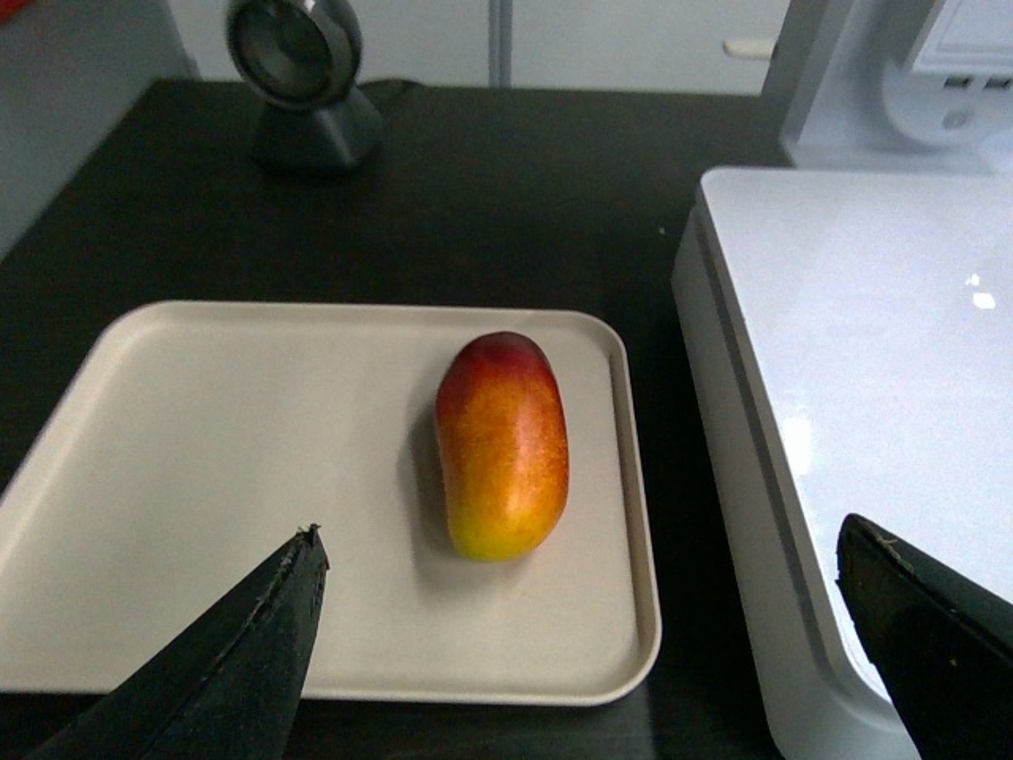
If you measured from the camera, would the beige tray near (236,461) or the round scanner near (306,73) be closer? beige tray
how long the dark red mango near (500,445) in real life
(in millimeters) Just the number. 107
The dark red mango near (500,445) width? (in millimeters) Just the number. 56
How far does the camera sit from the dark red mango near (500,445)? (in millimeters) Just the number. 268
